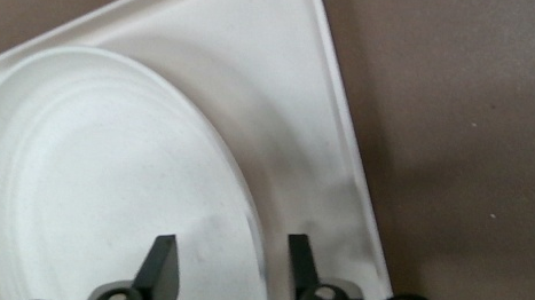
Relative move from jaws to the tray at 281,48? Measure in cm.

2 to the right / 8 up / 2 forward

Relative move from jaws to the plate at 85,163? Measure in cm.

7 to the left / 2 up / 6 forward

